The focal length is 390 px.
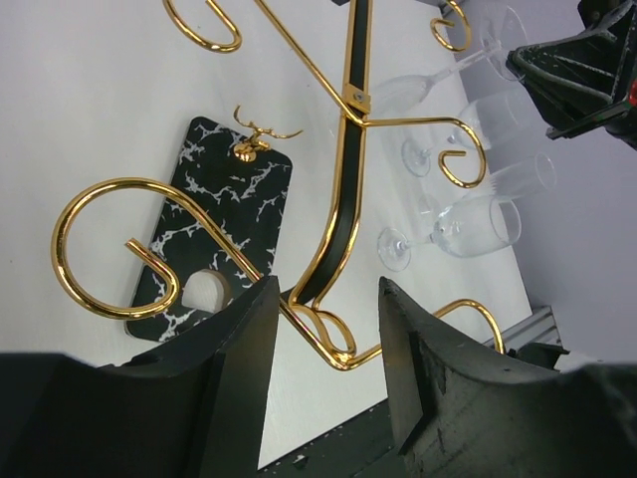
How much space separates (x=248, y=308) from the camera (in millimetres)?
109

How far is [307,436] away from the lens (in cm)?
47.1

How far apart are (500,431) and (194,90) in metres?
0.520

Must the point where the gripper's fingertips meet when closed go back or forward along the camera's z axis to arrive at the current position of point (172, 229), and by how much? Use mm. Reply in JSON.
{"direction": "forward", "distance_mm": 268}

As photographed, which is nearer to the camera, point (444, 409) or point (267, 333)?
point (444, 409)

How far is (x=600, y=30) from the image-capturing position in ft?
0.988

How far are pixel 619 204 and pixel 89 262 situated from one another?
2.804ft

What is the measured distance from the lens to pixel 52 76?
400 mm

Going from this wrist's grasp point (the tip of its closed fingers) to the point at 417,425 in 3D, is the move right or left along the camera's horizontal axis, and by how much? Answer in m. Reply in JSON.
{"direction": "right", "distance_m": 0.019}

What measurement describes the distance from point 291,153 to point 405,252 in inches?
9.60

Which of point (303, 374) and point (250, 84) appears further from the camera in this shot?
point (250, 84)

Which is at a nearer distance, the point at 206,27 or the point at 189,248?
the point at 189,248

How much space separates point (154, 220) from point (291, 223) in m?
0.173

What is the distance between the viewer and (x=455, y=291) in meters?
0.684

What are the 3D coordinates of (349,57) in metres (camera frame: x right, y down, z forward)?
(0.018, -0.123, 0.262)

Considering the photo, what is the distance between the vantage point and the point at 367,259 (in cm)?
58.7

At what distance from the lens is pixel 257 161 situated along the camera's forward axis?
0.495 m

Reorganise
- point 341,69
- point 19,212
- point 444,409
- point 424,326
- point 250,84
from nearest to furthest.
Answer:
1. point 444,409
2. point 424,326
3. point 19,212
4. point 250,84
5. point 341,69

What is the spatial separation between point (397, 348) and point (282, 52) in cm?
57.3

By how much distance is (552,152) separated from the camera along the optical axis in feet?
2.593

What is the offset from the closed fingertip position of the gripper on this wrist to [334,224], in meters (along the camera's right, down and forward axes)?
(0.005, -0.027, 0.065)

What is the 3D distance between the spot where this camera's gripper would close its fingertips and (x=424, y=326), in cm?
5.9

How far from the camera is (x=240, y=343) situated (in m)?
0.091

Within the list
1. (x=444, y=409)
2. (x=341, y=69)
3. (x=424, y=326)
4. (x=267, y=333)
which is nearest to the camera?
(x=444, y=409)

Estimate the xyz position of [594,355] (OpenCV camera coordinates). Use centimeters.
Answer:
(56.1, 23.9, 79.5)

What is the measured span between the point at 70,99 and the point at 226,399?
44.6 cm

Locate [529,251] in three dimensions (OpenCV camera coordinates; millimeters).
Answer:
(460, 27, 866)
